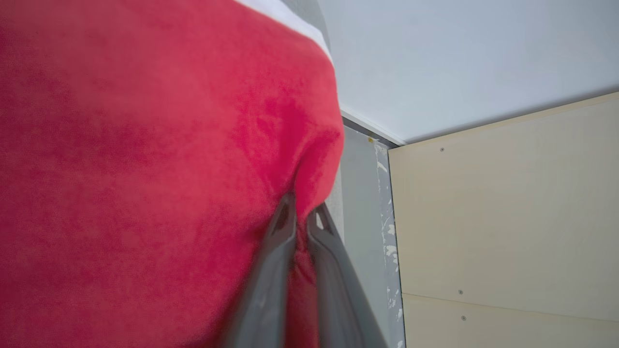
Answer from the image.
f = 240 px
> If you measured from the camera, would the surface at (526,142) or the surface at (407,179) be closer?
The surface at (526,142).
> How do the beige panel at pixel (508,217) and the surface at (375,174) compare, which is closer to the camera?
The beige panel at pixel (508,217).
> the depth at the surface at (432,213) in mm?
Approx. 826 millimeters.
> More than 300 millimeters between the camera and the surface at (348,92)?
Yes.
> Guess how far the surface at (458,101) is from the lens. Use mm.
Approx. 646 millimeters.
